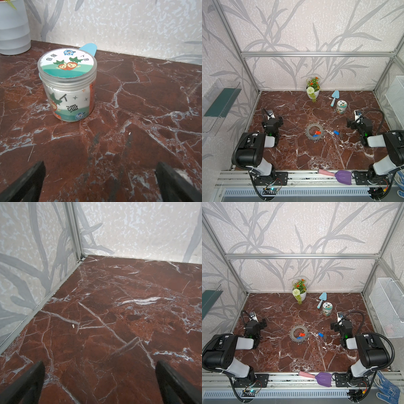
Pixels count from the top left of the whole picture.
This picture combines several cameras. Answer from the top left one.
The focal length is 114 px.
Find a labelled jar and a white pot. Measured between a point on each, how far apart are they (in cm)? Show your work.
Labelled jar: pixel (67, 87), depth: about 14.7 cm
White pot: pixel (2, 26), depth: about 26.7 cm
Difference across the image: about 23.8 cm
Depth difference = 26.7 - 14.7 = 12.0 cm
Distance = sqrt(difference across the image^2 + depth difference^2) = sqrt(23.8^2 + 12.0^2) = 26.7 cm
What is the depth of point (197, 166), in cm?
17.0
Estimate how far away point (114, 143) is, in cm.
18.4
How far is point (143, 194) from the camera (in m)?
0.143
